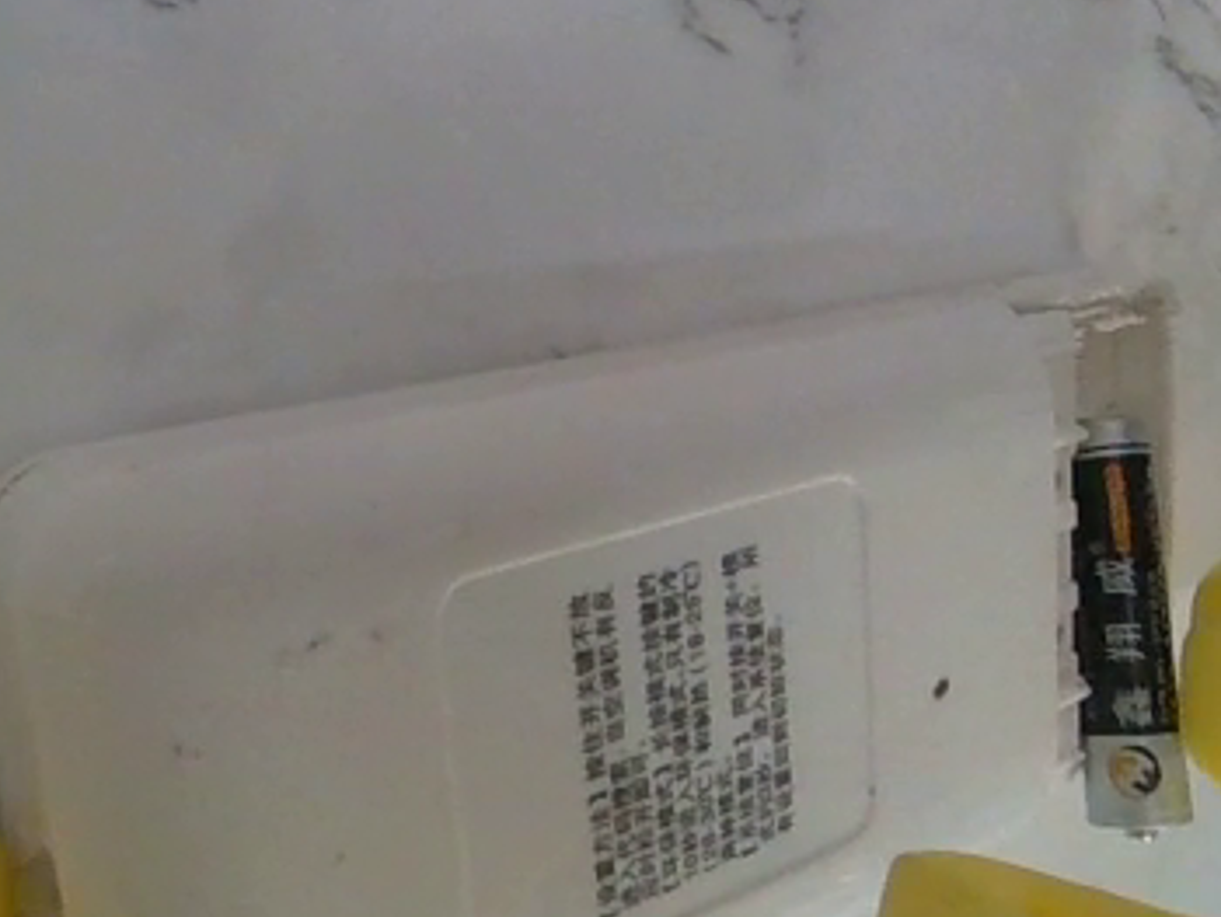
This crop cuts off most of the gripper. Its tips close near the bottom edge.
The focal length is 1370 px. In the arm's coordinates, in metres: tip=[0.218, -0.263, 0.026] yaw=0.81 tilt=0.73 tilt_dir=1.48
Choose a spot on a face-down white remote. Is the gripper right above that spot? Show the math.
Face-down white remote: pixel (378, 706)
Spot straight below the gripper: (455, 914)
Error right in the picture ≈ -0.007 m
Error up in the picture ≈ 0.016 m
Picture right, in the arm's axes = (cos(yaw), sin(yaw)) = (cos(0.81), sin(0.81)) = (0.689, 0.724)
Picture up, in the arm's axes = (-sin(yaw), cos(yaw)) = (-0.724, 0.689)
Move = error right · picture right + error up · picture up = -0.007 · (0.689, 0.724) + 0.016 · (-0.724, 0.689) = (-0.016, 0.006) m
Goal = tip + move = (0.218, -0.263) + (-0.016, 0.006) = (0.202, -0.257) m
Length of the move = √((-0.016)² + 0.006²) = 0.017 m
Lined up (within 0.02 m)? 0.017 < 0.02, so yes
